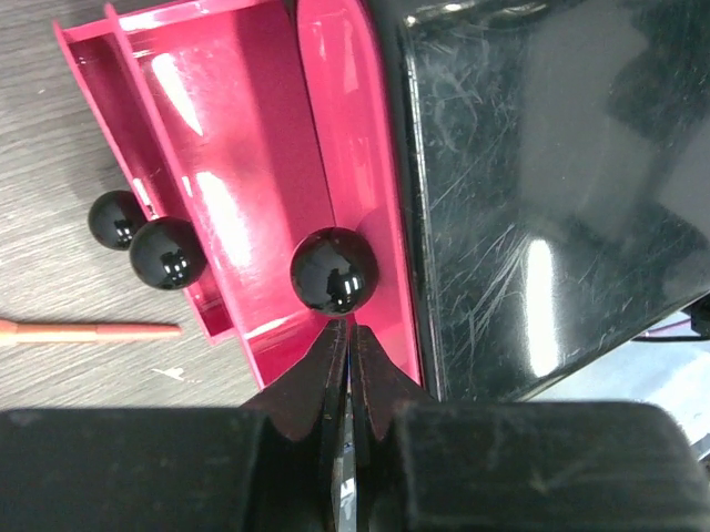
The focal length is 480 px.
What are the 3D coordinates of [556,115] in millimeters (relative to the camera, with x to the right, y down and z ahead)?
(56, -42, 134)

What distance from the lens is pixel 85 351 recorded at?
0.980 feet

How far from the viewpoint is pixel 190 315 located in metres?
0.32

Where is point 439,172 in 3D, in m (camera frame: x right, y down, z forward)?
(0.022, -0.024, 0.124)

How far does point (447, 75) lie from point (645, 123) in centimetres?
8.0

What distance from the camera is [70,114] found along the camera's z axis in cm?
24.0

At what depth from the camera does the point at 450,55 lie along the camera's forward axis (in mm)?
112

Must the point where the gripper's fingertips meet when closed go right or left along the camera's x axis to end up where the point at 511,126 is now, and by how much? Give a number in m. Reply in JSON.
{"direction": "right", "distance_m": 0.045}

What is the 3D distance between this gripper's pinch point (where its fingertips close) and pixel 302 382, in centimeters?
6.0

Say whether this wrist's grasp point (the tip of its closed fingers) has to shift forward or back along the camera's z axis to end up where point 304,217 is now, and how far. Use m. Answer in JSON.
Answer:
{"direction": "forward", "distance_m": 0.092}

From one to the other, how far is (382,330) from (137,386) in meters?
0.23

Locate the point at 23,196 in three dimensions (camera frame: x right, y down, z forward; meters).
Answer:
(-0.172, -0.036, 0.246)

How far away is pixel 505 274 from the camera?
15.0cm

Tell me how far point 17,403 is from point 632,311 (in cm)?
34.5

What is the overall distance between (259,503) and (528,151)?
0.12m

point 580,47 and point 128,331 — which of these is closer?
point 580,47

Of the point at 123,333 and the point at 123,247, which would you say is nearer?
the point at 123,247

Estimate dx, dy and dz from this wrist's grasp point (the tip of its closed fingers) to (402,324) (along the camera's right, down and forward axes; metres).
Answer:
(0.017, 0.000, 0.002)

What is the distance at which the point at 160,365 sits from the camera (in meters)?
0.33

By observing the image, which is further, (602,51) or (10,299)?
(10,299)

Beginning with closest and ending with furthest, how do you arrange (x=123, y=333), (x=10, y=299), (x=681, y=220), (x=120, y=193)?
(x=681, y=220)
(x=120, y=193)
(x=10, y=299)
(x=123, y=333)

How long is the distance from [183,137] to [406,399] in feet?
0.53

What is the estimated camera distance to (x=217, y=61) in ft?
0.63

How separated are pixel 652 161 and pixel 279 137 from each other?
149 mm

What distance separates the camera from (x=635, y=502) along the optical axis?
2.9 centimetres

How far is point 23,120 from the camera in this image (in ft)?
0.76

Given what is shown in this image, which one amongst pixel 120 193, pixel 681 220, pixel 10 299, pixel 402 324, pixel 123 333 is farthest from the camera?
pixel 123 333
